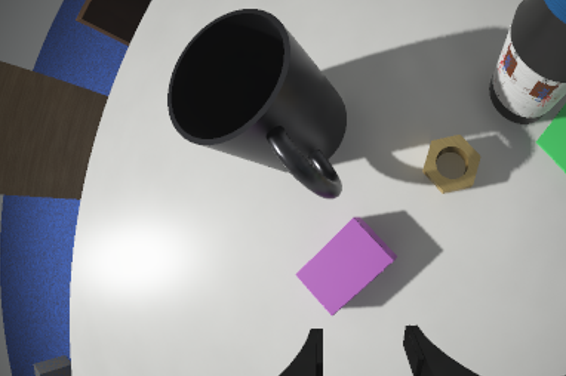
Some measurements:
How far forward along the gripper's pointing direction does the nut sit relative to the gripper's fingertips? around 7.7 cm
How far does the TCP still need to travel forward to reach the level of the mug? around 11.2 cm
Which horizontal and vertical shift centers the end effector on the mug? 7.3 cm to the left, then 11.6 cm up
